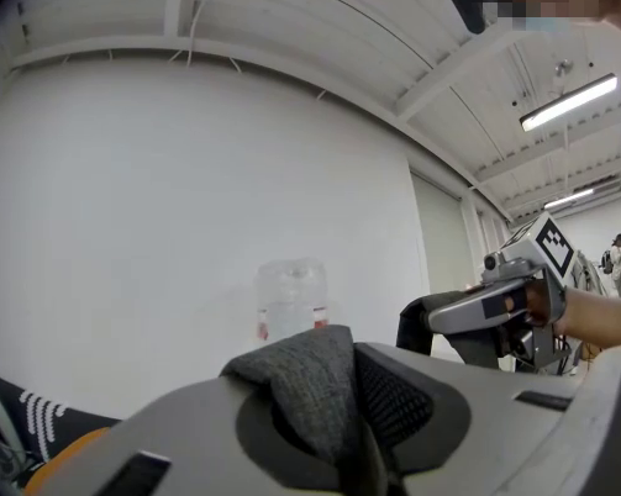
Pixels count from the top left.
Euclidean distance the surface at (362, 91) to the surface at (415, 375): 1966 mm.
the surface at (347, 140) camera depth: 1272 mm.
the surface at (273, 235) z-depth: 879 mm.
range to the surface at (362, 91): 1330 mm.
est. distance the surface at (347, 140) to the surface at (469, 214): 2363 mm.
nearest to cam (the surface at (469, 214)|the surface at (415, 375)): The surface at (415, 375).
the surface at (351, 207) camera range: 1108 mm.
